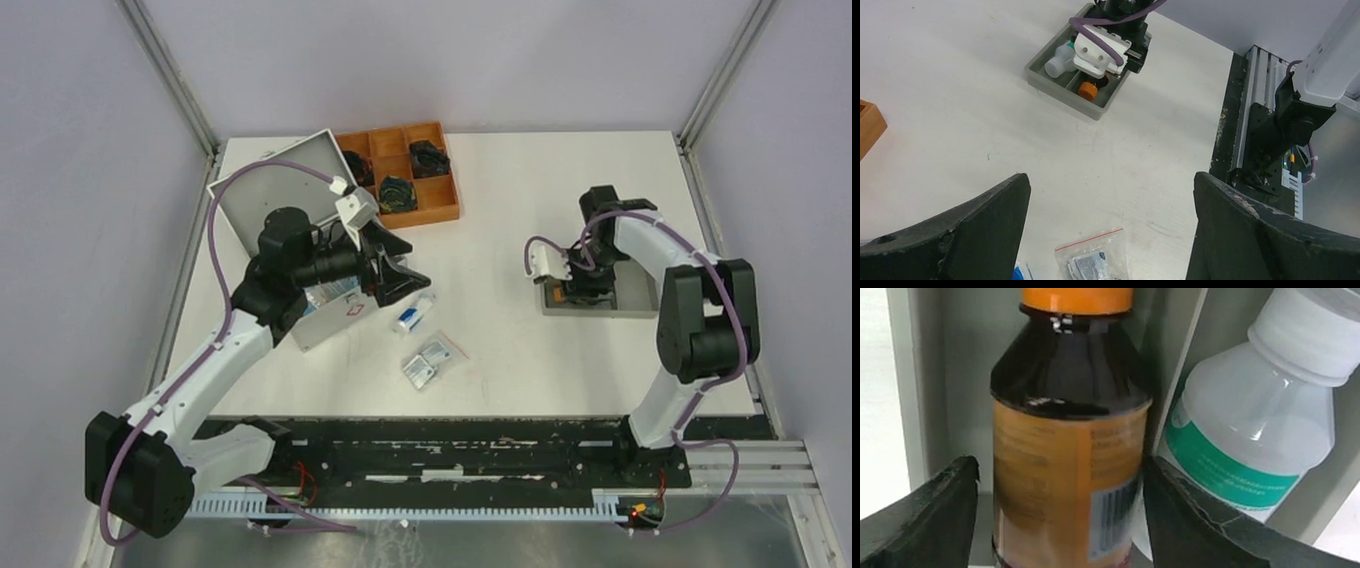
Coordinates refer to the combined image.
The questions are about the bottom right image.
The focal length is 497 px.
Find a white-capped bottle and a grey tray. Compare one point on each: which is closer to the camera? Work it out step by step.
White-capped bottle: at (1259, 421), depth ≈ 13.5 cm
Grey tray: at (914, 294), depth ≈ 11.2 cm
Depths: 11.2 < 13.5
Closer: grey tray
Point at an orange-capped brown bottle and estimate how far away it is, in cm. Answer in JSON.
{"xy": [1070, 421], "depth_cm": 12.3}
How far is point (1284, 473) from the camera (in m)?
0.14
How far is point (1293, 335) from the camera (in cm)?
12.4
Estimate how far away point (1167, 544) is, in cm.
11.7
